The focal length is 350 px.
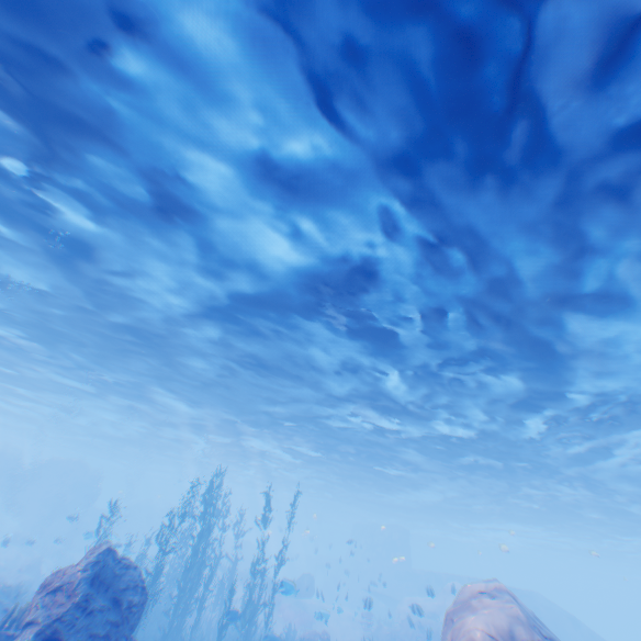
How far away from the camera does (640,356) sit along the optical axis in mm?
11334

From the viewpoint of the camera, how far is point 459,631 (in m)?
7.64

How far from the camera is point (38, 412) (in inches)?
1464

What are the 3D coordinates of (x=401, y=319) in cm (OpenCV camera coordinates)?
(287, -1, 1232)

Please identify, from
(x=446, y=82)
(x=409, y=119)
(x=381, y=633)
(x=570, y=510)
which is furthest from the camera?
(x=570, y=510)

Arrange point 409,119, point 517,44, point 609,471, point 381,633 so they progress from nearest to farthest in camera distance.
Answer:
point 517,44, point 409,119, point 609,471, point 381,633

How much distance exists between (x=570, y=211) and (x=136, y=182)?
35.6ft

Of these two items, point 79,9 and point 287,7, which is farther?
point 79,9

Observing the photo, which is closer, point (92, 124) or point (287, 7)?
point (287, 7)

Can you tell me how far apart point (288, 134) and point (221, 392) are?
17.4m

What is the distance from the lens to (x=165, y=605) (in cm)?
1927

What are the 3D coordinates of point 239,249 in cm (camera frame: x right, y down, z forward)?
(-249, -219, 1104)

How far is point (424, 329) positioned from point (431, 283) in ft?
8.12

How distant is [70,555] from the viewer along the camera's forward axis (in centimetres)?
3312

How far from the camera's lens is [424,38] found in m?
5.90

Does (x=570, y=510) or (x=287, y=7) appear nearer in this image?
(x=287, y=7)

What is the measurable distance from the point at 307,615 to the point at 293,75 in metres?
35.8

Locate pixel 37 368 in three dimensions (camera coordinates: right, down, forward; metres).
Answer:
(-19.48, 3.32, 24.93)

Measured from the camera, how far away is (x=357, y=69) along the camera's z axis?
6.47m

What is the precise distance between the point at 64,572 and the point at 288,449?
23.6 m

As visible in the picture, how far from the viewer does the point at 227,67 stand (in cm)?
691

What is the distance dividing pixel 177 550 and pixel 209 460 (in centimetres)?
2166

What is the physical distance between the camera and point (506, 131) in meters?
6.76
